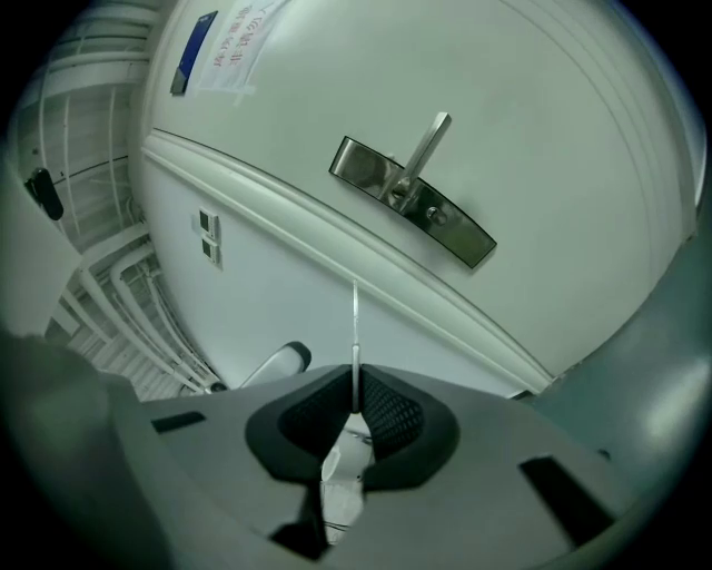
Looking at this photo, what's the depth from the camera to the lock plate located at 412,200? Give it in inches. Close to 9.9 in.
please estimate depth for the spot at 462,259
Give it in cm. Maybe 28.6 cm.
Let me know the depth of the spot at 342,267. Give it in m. About 0.349 m from the camera.
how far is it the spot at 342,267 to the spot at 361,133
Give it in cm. The distance is about 25.1 cm.
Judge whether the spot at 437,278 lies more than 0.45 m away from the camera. No.
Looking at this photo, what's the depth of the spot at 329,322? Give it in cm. The camera is 48.9 cm from the spot at 329,322.
